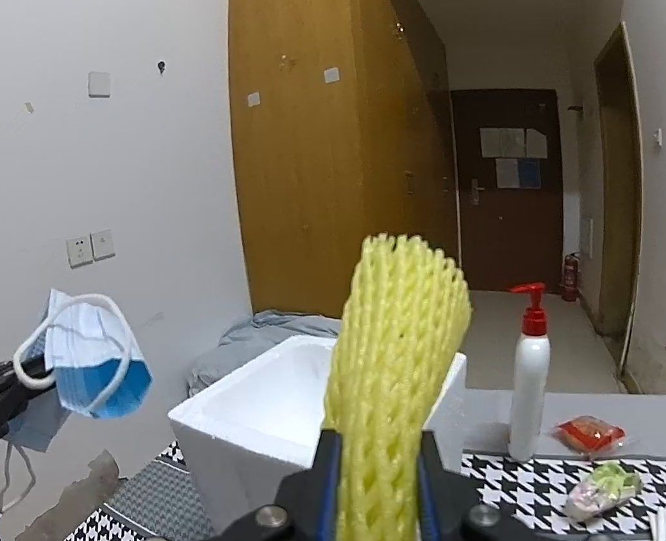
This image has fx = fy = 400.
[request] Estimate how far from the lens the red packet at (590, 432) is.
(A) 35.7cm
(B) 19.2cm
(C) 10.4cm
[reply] A
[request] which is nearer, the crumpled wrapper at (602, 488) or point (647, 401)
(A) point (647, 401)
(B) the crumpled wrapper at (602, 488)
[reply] B
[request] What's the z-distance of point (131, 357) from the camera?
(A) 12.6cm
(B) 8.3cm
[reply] A
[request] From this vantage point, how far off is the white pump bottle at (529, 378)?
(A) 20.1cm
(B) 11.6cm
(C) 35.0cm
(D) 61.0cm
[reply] C
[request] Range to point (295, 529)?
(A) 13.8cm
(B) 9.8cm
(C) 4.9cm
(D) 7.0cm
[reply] D
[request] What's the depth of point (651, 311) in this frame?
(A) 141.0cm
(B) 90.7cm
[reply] A
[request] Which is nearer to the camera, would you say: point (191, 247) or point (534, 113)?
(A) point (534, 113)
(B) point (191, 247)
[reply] B
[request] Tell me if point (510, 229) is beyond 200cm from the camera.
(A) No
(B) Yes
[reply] B
